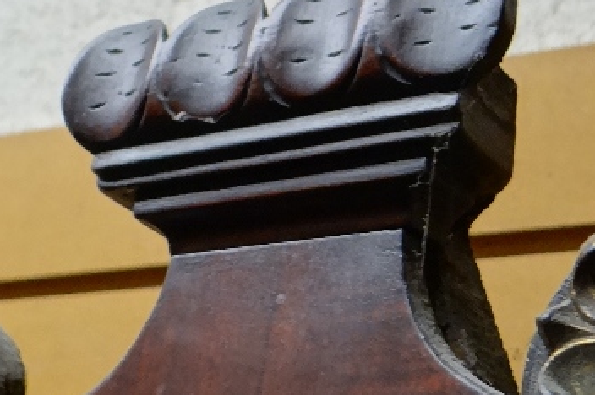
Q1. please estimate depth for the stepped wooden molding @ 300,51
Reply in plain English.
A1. In this image, the depth of the stepped wooden molding @ 300,51 is roughly 0.375 m.

